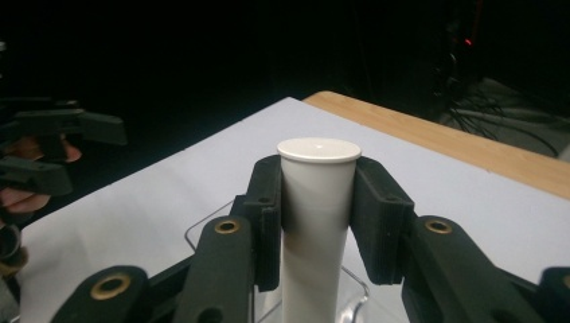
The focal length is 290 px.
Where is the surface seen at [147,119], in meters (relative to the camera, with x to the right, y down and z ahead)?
(-0.380, -0.116, 0.803)

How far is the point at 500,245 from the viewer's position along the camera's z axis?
27.8 centimetres

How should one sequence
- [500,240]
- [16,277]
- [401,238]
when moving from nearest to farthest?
[401,238], [500,240], [16,277]

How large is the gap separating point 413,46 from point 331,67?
48.2 cm

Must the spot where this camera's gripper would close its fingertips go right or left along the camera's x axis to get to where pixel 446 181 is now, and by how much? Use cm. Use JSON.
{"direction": "right", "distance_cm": 19.1}

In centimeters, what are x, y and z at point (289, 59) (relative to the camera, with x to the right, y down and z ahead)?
(1.8, -39.1, 112.5)

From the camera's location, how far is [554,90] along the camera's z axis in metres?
1.457

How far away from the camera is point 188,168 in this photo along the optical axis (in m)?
0.471

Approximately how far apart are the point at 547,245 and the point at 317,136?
314mm

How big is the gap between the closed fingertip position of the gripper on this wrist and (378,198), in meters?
0.044

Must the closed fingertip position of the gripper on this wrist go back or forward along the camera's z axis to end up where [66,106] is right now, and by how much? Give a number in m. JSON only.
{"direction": "forward", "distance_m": 0.157}

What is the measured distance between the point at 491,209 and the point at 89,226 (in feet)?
1.628

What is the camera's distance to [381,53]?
150.0 cm

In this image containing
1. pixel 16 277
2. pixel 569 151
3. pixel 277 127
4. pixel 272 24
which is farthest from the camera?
pixel 569 151

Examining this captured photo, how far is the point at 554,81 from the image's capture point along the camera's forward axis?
1.439 metres

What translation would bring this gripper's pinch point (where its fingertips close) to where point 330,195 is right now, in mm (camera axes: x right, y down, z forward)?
(4, 3, -27)

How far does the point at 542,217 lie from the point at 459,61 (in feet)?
5.780

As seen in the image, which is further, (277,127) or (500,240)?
(277,127)

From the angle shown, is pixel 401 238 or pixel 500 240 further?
pixel 500 240

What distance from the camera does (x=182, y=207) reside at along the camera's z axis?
0.398 meters

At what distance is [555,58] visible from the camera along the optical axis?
1.395 metres

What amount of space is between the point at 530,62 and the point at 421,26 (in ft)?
2.066

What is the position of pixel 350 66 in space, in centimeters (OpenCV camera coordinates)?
(31.7, -46.1, 142.1)

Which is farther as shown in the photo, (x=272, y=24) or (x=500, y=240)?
(x=272, y=24)

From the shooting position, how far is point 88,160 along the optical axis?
733 millimetres

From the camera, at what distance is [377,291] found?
26.3cm

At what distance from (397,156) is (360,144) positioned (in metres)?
0.060
